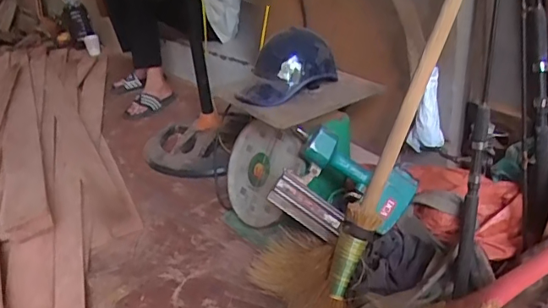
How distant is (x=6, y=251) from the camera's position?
4.005ft

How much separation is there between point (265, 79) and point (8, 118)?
1.16 metres

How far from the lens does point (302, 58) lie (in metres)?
1.25

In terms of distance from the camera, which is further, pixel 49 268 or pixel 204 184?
pixel 204 184

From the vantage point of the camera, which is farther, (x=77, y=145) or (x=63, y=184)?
(x=77, y=145)

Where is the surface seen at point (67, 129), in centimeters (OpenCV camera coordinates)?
(-74.6, -8.7, 186.6)

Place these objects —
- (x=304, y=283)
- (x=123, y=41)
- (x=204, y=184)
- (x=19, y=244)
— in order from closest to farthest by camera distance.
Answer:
1. (x=304, y=283)
2. (x=19, y=244)
3. (x=204, y=184)
4. (x=123, y=41)

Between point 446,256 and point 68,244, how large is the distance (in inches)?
35.21

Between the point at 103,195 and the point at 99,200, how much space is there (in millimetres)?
25

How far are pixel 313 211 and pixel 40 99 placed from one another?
140.3 cm

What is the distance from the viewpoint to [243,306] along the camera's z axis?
111.7 centimetres

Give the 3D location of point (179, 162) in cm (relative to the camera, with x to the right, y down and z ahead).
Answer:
(-30.4, 2.9, 166.8)

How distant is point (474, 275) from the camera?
1012 mm

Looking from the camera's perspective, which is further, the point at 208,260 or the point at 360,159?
the point at 360,159

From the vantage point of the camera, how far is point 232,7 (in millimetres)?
2116

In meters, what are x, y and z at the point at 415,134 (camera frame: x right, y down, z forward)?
(0.360, -0.051, 1.315)

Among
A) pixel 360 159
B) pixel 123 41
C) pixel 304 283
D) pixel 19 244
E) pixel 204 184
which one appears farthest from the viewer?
pixel 123 41

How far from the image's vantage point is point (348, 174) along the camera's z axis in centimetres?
120.4

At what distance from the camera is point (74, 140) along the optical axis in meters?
1.80

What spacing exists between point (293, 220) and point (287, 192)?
7.5 cm

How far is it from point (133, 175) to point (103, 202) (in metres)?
0.20

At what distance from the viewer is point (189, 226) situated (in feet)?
4.55

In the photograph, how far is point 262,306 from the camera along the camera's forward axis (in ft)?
3.65
